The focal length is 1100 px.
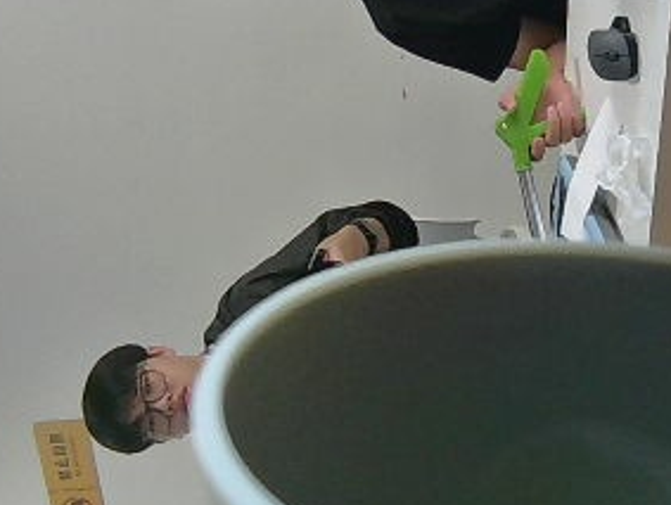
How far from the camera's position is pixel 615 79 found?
1.21m

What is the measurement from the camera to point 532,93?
1.44 metres

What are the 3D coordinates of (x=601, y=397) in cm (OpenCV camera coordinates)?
(3.7, 2.0, 15.2)

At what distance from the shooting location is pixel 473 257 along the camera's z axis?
0.494 ft

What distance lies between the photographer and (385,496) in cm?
14.9

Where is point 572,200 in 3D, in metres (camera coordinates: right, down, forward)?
(0.302, -0.066, 1.377)

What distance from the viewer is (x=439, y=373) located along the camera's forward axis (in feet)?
0.49

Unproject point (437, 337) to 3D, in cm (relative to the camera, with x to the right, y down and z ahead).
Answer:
(1.4, 1.2, 15.0)

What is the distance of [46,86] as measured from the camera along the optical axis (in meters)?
2.76

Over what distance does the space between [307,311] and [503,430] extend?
35mm

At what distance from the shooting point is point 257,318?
136 millimetres

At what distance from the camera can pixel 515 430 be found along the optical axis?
0.504 ft

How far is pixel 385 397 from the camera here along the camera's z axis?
148 millimetres
